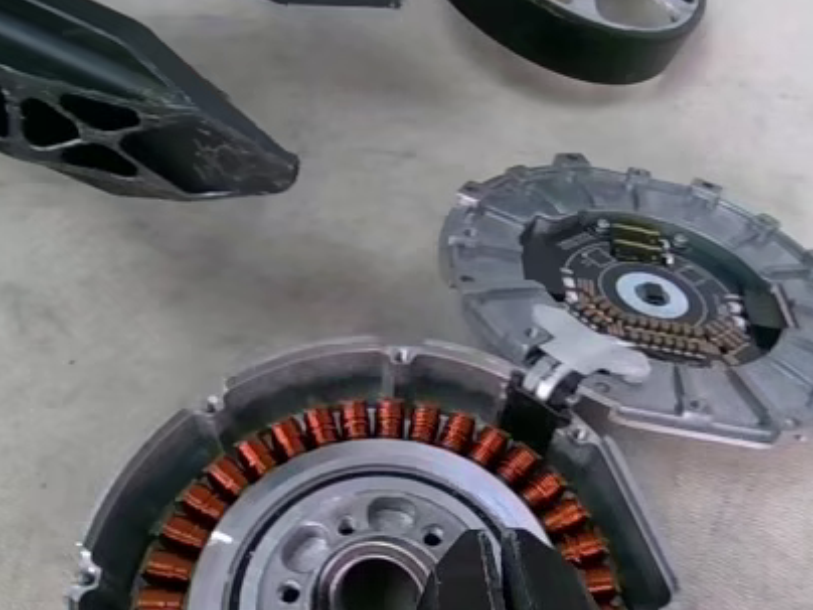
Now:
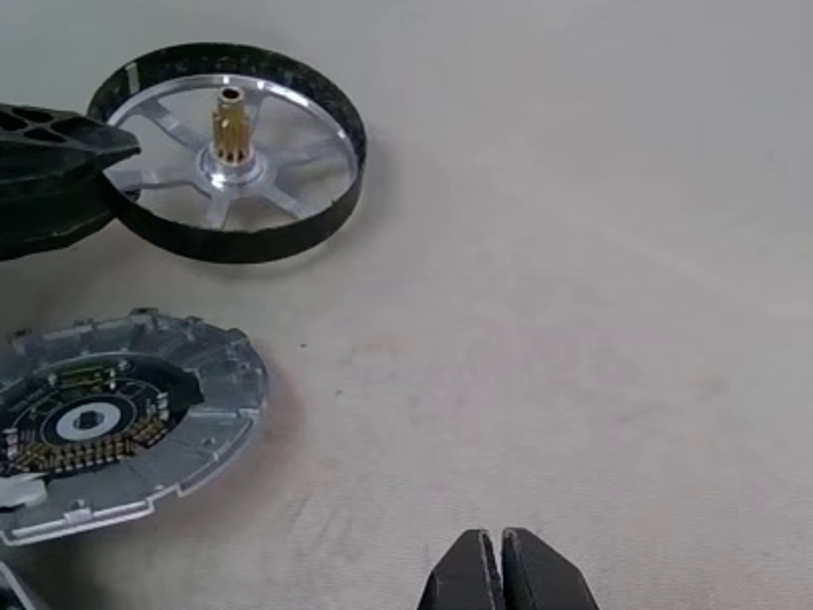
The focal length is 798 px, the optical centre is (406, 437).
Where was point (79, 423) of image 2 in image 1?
[644, 294]
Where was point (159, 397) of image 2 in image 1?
[729, 298]
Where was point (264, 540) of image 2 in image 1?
[811, 510]
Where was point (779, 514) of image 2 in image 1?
out of view
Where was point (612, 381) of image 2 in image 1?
out of view
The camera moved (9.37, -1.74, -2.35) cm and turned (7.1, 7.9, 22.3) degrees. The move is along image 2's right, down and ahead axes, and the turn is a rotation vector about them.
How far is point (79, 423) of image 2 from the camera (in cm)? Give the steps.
In image 1: (644, 294)
Lens distortion: small
Corrected for the turn = (644, 294) rotated by (-7.1, -7.9, -22.3) degrees = (478, 339)
Parallax in x = 478 - 79 = 399 px
Pixels from centre = 478 - 406 = 72 px
Depth = (focal length * move right - pixels from centre * move ahead) / parallax = (798 * 9.37 - 72 * (-2.35)) / 399 = (7477.26 - (-169.2)) / 399 = 7646.46 / 399 = 19.2 cm
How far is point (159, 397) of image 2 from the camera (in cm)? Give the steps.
In image 1: (729, 298)
Lens distortion: small
Corrected for the turn = (729, 298) rotated by (-7.1, -7.9, -22.3) degrees = (551, 315)
Parallax in x = 551 - 159 = 392 px
Pixels from centre = 551 - 406 = 145 px
Depth = (focal length * move right - pixels from centre * move ahead) / parallax = (798 * 9.37 - 145 * (-2.35)) / 392 = (7477.26 - (-340.75)) / 392 = 7818.01 / 392 = 19.9 cm
